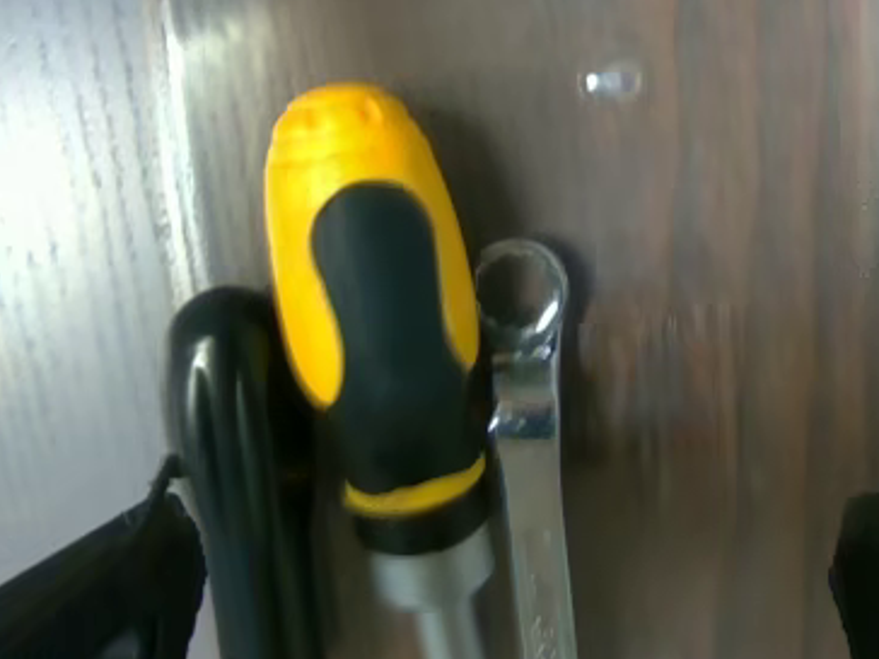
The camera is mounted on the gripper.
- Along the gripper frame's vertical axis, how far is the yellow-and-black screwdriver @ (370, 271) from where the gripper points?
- Up: 2.3 cm.
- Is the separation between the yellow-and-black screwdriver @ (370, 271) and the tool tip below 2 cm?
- Nope.
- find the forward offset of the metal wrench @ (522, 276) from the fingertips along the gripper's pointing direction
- Approximately 5.9 cm.
